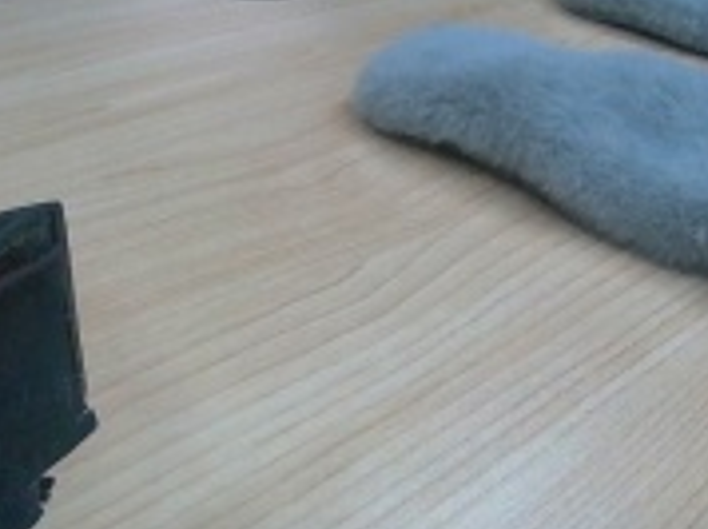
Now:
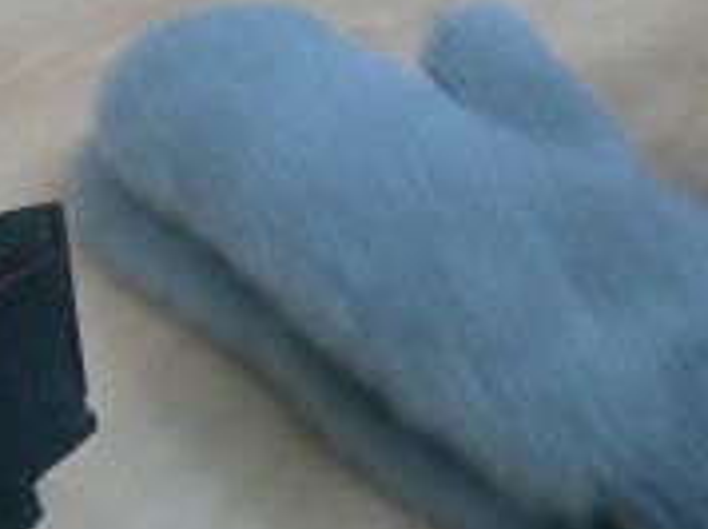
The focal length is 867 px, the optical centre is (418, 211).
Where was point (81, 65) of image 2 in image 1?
[353, 55]
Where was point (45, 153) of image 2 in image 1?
[333, 89]
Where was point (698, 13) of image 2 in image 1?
out of view
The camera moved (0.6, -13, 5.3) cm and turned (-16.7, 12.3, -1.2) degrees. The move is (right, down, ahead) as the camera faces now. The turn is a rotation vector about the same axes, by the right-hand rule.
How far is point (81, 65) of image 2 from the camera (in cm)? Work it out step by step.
Match in image 1: (353, 55)
Lens distortion: small
Corrected for the turn = (353, 55) rotated by (16.7, -12.3, 1.2) degrees = (147, -247)
Parallax in y = -247 - 65 = -312 px
Pixels from centre = -247 - 211 = -458 px
Depth = (focal length * move down - pixels from centre * move ahead) / parallax = (867 * (-13) - (-458) * 5.3) / (-312) = (-11271 - (-2427.4)) / (-312) = -8843.6 / (-312) = 28.3 cm
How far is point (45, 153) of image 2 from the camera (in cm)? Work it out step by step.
Match in image 1: (333, 89)
Lens distortion: small
Corrected for the turn = (333, 89) rotated by (16.7, -12.3, 1.2) degrees = (125, -206)
Parallax in y = -206 - 153 = -359 px
Pixels from centre = -206 - 211 = -417 px
Depth = (focal length * move down - pixels from centre * move ahead) / parallax = (867 * (-13) - (-417) * 5.3) / (-359) = (-11271 - (-2210.1)) / (-359) = -9060.9 / (-359) = 25.2 cm
